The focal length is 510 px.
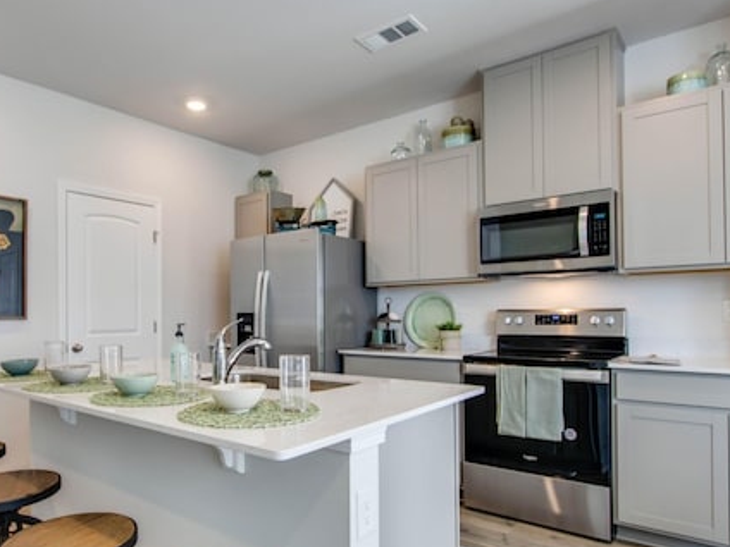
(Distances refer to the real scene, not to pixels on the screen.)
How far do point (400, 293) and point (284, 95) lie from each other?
1724 millimetres

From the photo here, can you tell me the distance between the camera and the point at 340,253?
3.80 m

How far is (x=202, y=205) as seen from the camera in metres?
4.48

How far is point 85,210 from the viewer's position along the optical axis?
11.7ft

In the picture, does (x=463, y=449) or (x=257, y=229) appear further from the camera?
(x=257, y=229)

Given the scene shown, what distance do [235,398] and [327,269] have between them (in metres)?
2.40

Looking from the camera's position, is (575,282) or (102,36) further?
(575,282)

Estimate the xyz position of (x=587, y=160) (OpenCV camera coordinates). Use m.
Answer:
(1.23, -0.62, 3.09)

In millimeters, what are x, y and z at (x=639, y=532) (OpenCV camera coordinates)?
(1371, 1315, 2671)

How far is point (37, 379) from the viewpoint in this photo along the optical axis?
200cm

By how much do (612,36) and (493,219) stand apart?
114 centimetres

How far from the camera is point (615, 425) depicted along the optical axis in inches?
107

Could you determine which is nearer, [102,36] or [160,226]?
[102,36]

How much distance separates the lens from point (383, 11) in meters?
2.78

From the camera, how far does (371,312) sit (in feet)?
13.5

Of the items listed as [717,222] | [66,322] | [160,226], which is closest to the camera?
[717,222]

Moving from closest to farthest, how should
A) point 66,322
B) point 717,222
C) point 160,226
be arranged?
1. point 717,222
2. point 66,322
3. point 160,226

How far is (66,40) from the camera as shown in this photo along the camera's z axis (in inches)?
112

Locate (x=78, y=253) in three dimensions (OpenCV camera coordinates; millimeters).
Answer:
(-2082, -144, 3507)

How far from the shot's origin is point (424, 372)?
3.35m

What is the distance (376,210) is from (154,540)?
9.31 ft

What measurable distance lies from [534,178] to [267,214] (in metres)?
2.26

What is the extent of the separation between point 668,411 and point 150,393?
239 centimetres
